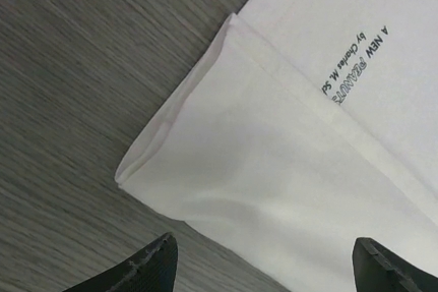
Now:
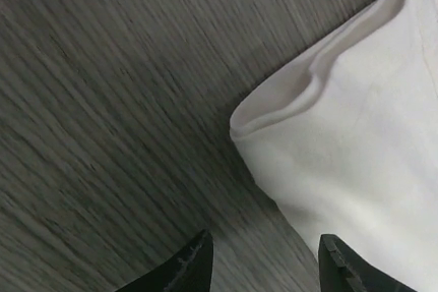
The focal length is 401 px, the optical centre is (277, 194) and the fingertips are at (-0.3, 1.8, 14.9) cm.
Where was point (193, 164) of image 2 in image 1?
[105, 211]
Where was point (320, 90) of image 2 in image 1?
[166, 132]
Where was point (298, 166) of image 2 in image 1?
[184, 190]
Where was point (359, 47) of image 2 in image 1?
[198, 88]
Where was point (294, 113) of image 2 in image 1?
[150, 156]
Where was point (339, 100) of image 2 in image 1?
[197, 131]
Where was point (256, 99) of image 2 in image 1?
[132, 152]
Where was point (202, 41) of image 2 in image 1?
[81, 126]
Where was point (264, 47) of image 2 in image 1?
[131, 113]
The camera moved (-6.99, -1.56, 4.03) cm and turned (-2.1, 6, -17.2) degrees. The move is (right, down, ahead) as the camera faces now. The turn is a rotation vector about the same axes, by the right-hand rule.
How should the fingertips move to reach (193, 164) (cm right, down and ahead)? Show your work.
In image 1: (105, 211)
Lens distortion: small
Corrected for the turn = (105, 211) rotated by (2.1, -6, 17.2) degrees = (58, 136)
Disparity in x = 58 − 193 = -135 px
Pixels from centre = 58 − 277 = -219 px
Depth = (focal length × move right − pixels from centre × move ahead) ÷ disparity = (401 × (-6.99) − (-219) × 4.03) ÷ (-135) = (-2802.99 − (-882.57)) ÷ (-135) = -1920.42 ÷ (-135) = 14.2 cm
Right of the camera = (x − centre x) × depth ÷ focal length = (193 − 277) × 14.2 ÷ 401 = -3.0 cm
Down from the camera = (y − centre y) × depth ÷ focal length = (164 − 194) × 14.2 ÷ 401 = -1.1 cm
Offset = (right, down, depth) − fingertips = (-3.0, -1.1, 14.2) − (-0.3, 1.8, 14.9) = (-2.7, -2.9, -0.7) cm
If I closed now, would that point be between the fingertips? no
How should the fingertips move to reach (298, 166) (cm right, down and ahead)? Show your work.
In image 1: (184, 190)
Lens distortion: small
Corrected for the turn = (184, 190) rotated by (2.1, -6, 17.2) degrees = (147, 141)
Disparity in x = 147 − 298 = -151 px
Pixels from centre = 147 − 277 = -130 px
Depth = (focal length × move right − pixels from centre × move ahead) ÷ disparity = (401 × (-6.99) − (-130) × 4.03) ÷ (-151) = (-2802.99 − (-523.9)) ÷ (-151) = -2279.09 ÷ (-151) = 15.1 cm
Right of the camera = (x − centre x) × depth ÷ focal length = (298 − 277) × 15.1 ÷ 401 = 0.8 cm
Down from the camera = (y − centre y) × depth ÷ focal length = (166 − 194) × 15.1 ÷ 401 = -1.1 cm
Offset = (right, down, depth) − fingertips = (0.8, -1.1, 15.1) − (-0.3, 1.8, 14.9) = (1.1, -2.9, 0.2) cm
If I closed now, would that point be between the fingertips? no
